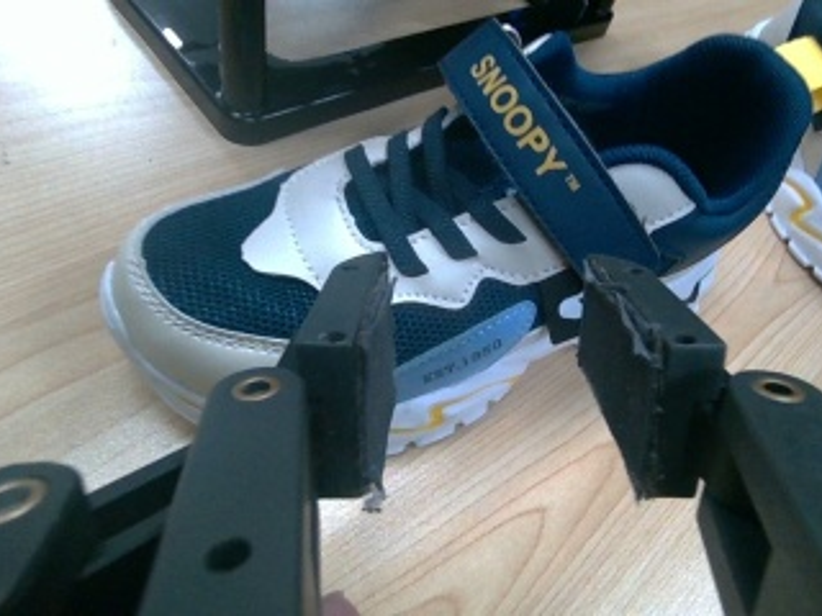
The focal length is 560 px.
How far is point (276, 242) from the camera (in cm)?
15.0
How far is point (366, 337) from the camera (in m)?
0.082
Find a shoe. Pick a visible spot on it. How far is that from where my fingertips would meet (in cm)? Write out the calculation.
Where the fingertips would meet: pixel (476, 283), depth ≈ 10.8 cm
Shoe: pixel (581, 162), depth ≈ 14.3 cm
Forward = object depth - fingertip depth = 14.3 - 10.8 = 3.5 cm
Right of the fingertips ≈ 2.9 cm
Down from the fingertips ≈ -3.3 cm
Total distance = sqrt(forward^2 + right^2 + down^2) = sqrt(3.5^2 + 2.9^2 + (-3.3)^2) = 5.6 cm
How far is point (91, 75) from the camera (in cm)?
22.9
